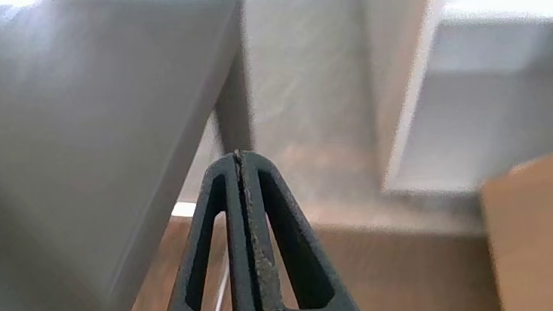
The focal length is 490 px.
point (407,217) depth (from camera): 1.018 metres.
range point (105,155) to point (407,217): 0.773 metres.
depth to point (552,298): 0.682 metres.
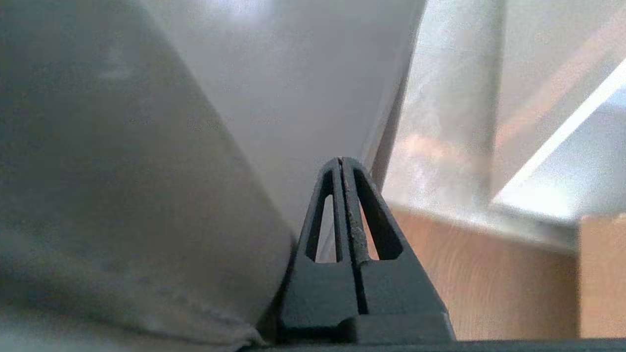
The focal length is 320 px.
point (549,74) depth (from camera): 0.562 metres.
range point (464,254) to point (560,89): 0.391 metres.
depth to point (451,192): 0.801 metres.
